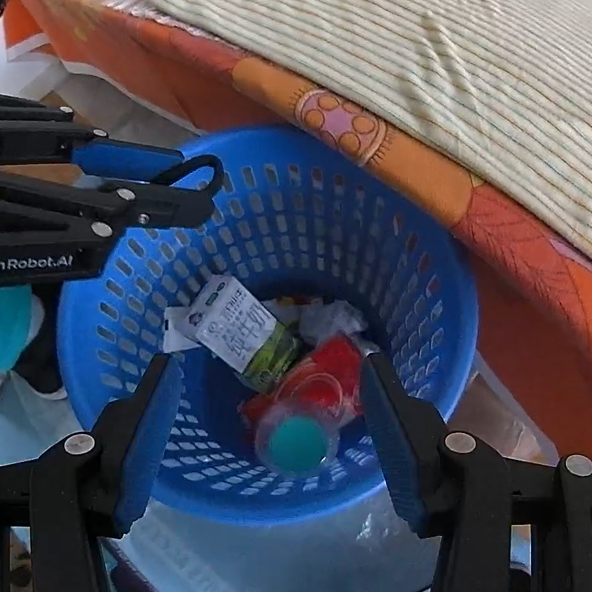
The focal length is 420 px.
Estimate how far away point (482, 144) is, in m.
0.189
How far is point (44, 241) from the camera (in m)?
0.109
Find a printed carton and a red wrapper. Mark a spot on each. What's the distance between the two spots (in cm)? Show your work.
Printed carton: pixel (237, 326), depth ≈ 36.0 cm
Red wrapper: pixel (326, 374), depth ≈ 37.5 cm
Difference in the image plane ≈ 9.3 cm
Depth difference = 37.5 - 36.0 = 1.5 cm
Straight-line distance = √(difference in the image plane² + depth difference²) = √(9.3² + 1.5²) = 9.4 cm
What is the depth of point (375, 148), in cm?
20.1
